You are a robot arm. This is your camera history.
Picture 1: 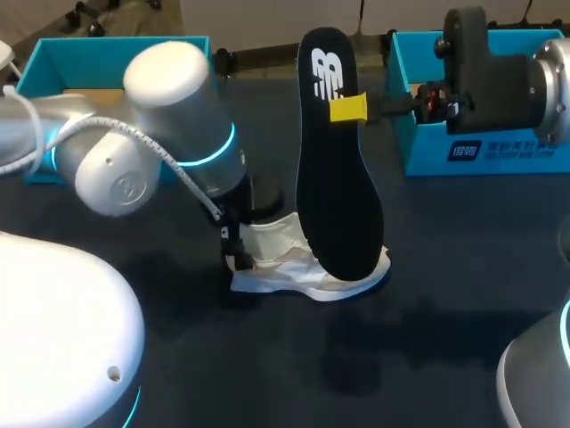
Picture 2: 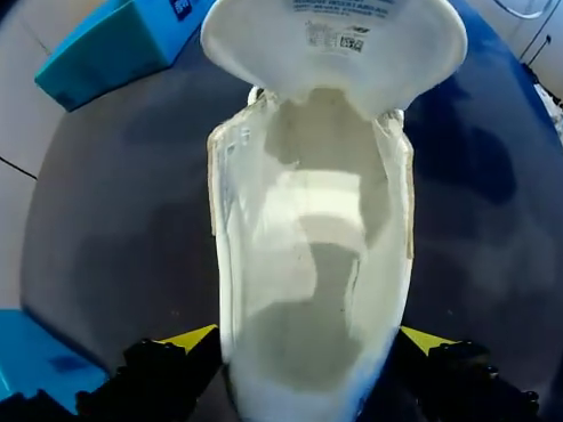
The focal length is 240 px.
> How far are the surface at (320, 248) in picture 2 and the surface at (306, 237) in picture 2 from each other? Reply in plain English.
Close to 13 millimeters.
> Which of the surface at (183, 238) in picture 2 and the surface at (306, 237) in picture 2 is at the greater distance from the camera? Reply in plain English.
The surface at (183, 238) in picture 2.
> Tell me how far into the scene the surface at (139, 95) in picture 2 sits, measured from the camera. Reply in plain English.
Looks like 286 millimeters.
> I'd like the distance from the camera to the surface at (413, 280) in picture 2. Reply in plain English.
Estimated at 165 millimeters.
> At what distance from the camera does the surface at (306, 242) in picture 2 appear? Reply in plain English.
175 millimeters from the camera.
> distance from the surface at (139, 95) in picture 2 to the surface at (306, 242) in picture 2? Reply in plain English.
~326 millimeters
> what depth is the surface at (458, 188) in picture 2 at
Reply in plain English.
Its depth is about 182 millimeters.
